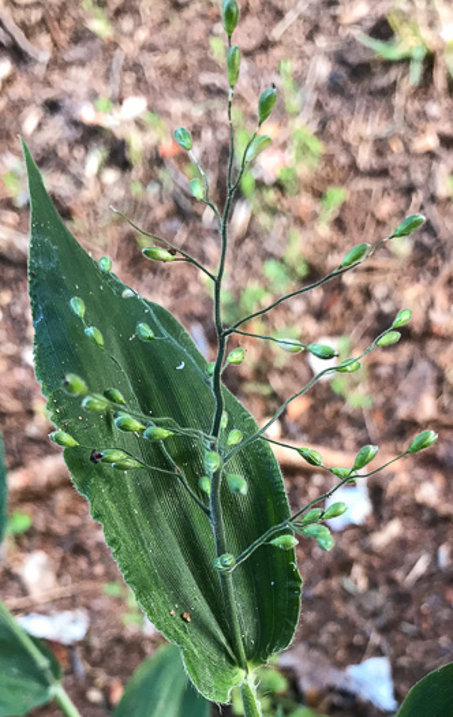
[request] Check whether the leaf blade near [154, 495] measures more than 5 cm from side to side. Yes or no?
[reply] no
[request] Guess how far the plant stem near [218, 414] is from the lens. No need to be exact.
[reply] Roughly 9 cm.
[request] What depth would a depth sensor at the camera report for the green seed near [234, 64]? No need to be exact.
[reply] It's 9 cm away.
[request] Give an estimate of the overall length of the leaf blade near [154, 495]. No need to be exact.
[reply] About 6 cm, I think.
